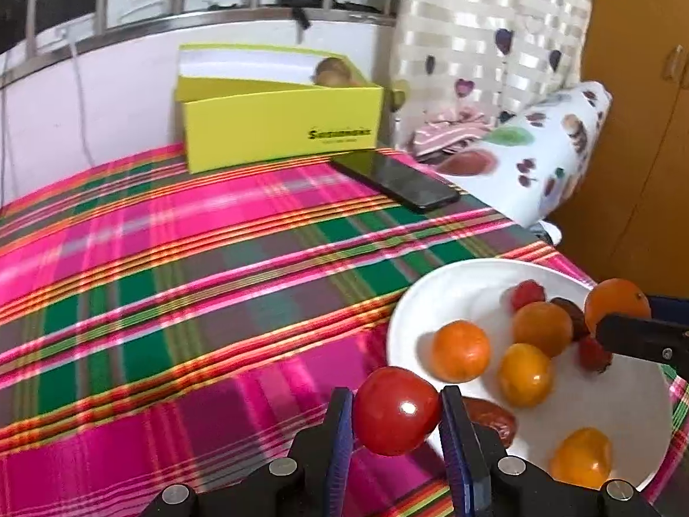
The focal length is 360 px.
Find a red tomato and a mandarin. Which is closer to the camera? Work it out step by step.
Red tomato: pixel (395, 411), depth ≈ 10.7 cm
Mandarin: pixel (616, 303), depth ≈ 14.9 cm
Depths: 10.7 < 14.9
Closer: red tomato
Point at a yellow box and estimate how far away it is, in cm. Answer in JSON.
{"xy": [278, 120], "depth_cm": 39.9}
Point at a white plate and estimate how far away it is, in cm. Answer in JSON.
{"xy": [619, 420], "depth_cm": 19.7}
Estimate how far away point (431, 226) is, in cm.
34.6
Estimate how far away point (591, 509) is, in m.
0.063
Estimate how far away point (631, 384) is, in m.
0.215
